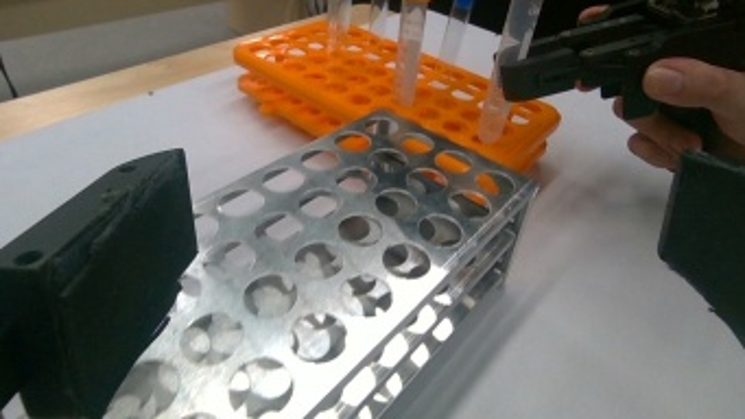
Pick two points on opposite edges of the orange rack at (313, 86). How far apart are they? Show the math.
Actual span ≈ 25.3 cm
Opposite edges: (237, 63), (559, 123)
Apparent span = √((559 - 237)² + (123 - 63)²) = 328 px
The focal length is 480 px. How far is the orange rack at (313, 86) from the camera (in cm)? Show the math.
Distance = focal length · actual span / apparent span = 480 · 25.3 / 328 = 37.0 cm
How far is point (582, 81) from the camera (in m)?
0.264
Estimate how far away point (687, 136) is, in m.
0.280
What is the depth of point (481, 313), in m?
0.255
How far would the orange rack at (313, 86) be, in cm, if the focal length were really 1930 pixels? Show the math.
Distance = focal length · actual span / apparent span = 1930 · 25.3 / 328 = 148.9 cm
